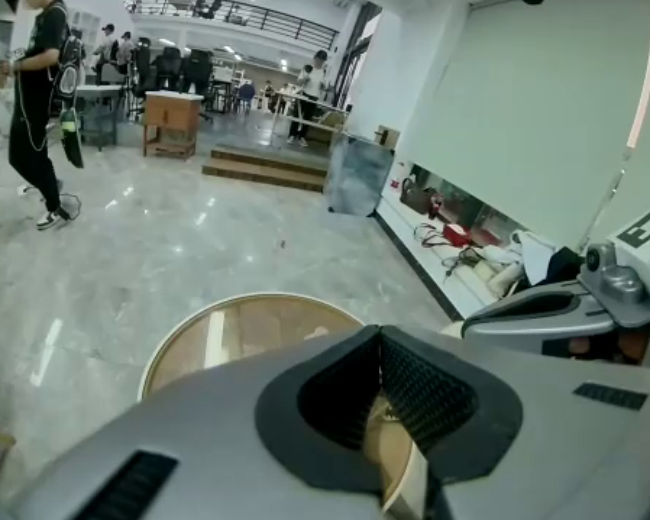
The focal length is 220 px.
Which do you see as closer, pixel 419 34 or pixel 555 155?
pixel 555 155

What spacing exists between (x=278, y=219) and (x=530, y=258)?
5.943 ft

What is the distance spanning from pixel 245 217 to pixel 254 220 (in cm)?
7.7

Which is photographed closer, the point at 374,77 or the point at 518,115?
the point at 518,115

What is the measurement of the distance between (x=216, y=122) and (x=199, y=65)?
1054mm

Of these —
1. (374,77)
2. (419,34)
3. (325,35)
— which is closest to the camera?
(419,34)

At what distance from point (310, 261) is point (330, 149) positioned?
8.681 ft

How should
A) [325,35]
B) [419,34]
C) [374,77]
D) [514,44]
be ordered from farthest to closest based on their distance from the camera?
[325,35], [374,77], [419,34], [514,44]

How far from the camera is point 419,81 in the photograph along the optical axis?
5.097ft

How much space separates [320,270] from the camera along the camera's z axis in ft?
4.90

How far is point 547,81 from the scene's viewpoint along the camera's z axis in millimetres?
611

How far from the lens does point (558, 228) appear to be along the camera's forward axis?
0.78m

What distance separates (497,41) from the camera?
0.83m

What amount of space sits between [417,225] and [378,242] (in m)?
0.45

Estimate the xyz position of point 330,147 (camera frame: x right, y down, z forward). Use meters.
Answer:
(0.042, -1.954, 3.503)

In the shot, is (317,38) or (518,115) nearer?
(518,115)

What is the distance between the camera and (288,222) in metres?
1.88

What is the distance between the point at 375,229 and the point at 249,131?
9.276 ft

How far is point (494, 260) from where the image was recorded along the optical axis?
3.165ft

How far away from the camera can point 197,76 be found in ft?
7.80

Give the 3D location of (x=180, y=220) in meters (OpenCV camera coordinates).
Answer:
(-1.084, -0.250, 1.534)

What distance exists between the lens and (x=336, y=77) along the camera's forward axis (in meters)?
4.18

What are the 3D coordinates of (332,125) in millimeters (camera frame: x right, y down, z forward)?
(44, -2293, 3326)
